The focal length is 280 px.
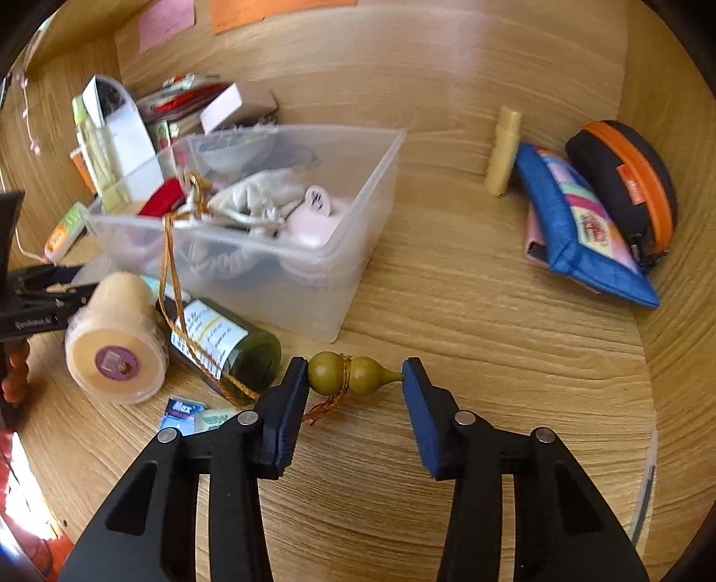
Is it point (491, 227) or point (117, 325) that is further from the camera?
point (491, 227)

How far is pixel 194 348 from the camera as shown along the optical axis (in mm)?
112

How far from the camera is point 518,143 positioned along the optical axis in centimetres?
20.5

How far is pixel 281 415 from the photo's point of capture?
0.076 m

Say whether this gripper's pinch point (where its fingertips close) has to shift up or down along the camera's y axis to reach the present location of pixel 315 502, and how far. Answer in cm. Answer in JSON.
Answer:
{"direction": "down", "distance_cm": 5.9}

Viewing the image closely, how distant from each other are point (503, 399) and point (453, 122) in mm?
289

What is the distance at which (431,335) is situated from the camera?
0.159m

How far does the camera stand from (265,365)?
0.426 ft

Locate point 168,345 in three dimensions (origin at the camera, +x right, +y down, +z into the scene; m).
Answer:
(-0.108, 0.028, 0.133)

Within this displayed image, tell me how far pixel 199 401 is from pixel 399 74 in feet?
1.158

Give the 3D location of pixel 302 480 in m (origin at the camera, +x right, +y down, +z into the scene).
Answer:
(-0.024, 0.087, 0.108)

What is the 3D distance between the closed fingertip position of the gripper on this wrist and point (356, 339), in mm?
32

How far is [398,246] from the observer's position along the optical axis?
0.690 ft

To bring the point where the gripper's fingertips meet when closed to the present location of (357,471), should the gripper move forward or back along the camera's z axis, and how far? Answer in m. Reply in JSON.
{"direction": "back", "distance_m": 0.018}

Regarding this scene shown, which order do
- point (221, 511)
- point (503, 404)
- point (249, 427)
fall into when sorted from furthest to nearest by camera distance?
point (503, 404)
point (249, 427)
point (221, 511)

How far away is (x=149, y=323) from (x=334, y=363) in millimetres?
105

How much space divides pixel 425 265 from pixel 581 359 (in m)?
0.137

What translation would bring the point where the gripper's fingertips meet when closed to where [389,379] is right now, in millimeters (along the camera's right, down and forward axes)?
(14, 0, -13)

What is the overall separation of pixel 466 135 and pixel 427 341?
256 millimetres

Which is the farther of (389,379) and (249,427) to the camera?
(389,379)

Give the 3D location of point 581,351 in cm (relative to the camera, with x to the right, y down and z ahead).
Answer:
(15.8, 3.8, 14.1)

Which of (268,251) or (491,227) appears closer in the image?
(268,251)

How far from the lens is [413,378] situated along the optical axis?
0.100m

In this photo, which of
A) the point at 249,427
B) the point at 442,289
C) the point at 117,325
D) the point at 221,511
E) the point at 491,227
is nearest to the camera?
the point at 221,511

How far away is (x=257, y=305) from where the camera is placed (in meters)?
0.153

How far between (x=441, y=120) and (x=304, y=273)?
0.273 metres

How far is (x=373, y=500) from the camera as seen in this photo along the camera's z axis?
0.332 ft
